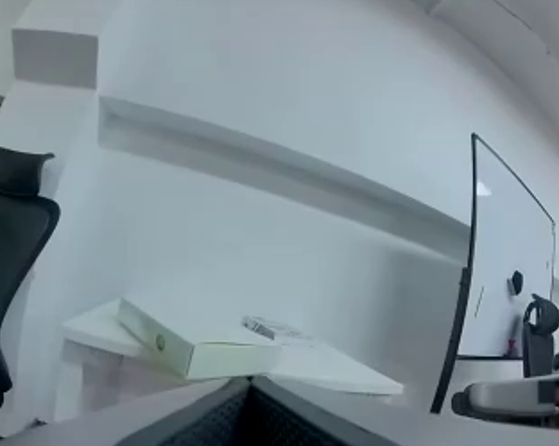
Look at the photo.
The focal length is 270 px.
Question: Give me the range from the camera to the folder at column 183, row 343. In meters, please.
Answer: 0.380

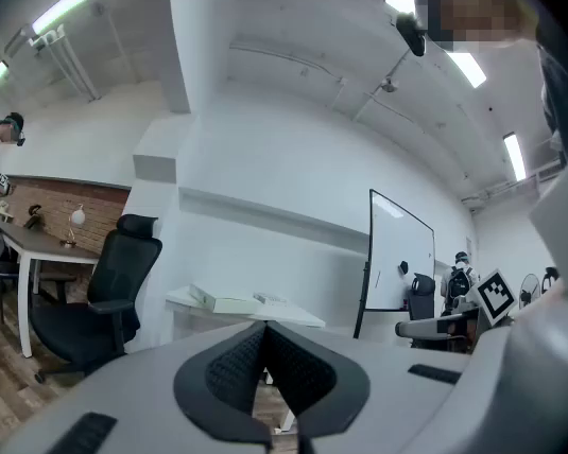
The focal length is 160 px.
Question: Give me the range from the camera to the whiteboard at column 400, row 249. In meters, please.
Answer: 1.232

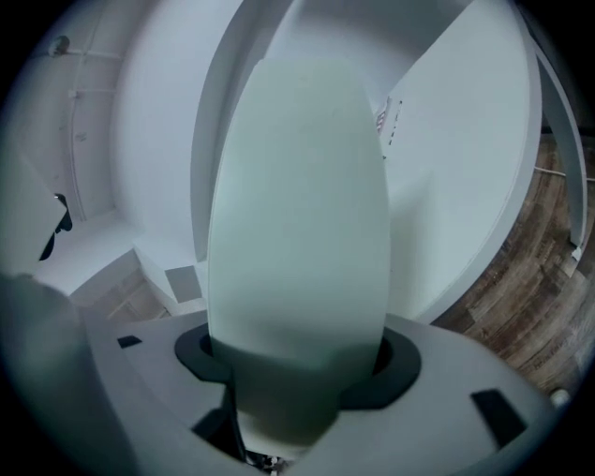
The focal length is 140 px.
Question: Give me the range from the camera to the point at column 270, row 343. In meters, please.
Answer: 0.055

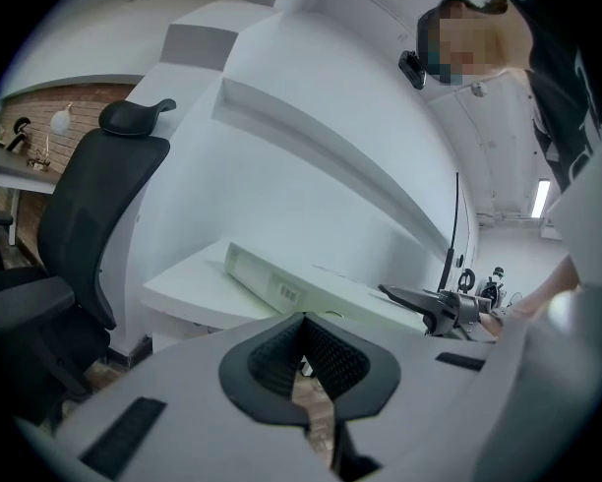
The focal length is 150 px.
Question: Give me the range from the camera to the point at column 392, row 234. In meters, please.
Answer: 1.125

